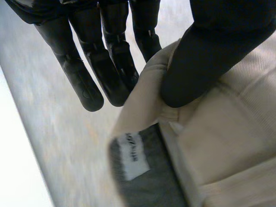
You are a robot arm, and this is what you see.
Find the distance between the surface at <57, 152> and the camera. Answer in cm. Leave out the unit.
61.7
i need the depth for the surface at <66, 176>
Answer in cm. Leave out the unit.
58.3
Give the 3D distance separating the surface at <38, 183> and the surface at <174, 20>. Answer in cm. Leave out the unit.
82.5
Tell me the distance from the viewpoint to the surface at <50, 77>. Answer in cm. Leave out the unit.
73.1
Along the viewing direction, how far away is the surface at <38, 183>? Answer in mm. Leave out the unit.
590
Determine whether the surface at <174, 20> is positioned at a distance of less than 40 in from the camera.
Yes.
